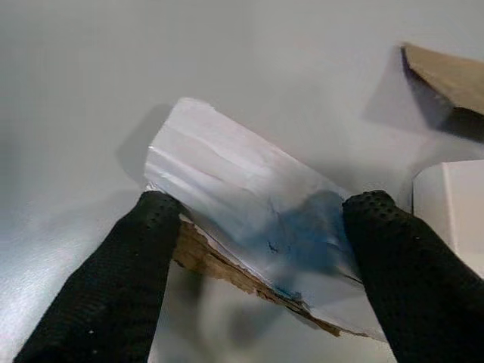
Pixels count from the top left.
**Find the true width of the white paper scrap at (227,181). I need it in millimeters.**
40 mm

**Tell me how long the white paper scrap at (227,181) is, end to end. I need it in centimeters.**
7.5 cm

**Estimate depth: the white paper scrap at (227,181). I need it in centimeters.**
9.4 cm

